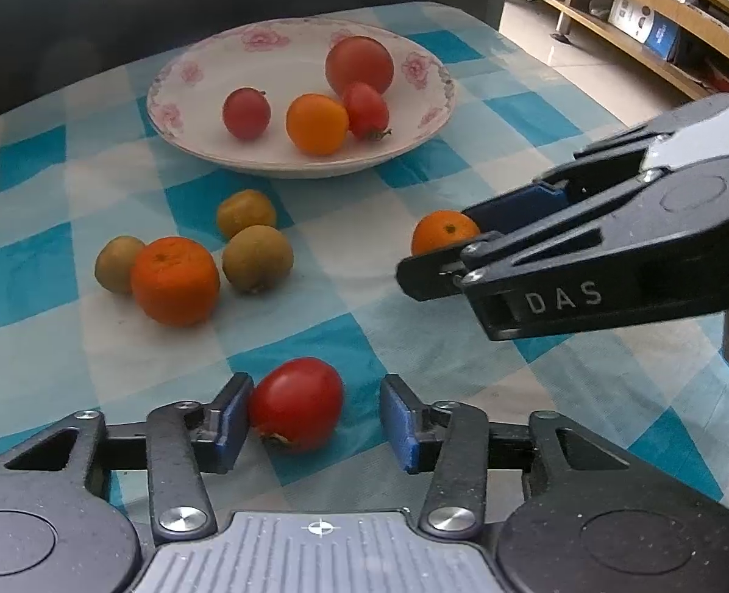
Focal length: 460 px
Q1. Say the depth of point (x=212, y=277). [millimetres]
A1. Around 174 mm.

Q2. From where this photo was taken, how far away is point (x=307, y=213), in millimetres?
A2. Around 224 mm.

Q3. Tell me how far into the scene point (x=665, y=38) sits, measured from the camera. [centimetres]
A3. Around 89.0 cm.

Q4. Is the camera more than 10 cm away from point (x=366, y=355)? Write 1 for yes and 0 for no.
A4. 1

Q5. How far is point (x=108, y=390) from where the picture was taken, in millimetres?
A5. Around 159 mm.

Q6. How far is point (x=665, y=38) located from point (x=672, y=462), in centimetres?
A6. Around 126.5 cm.

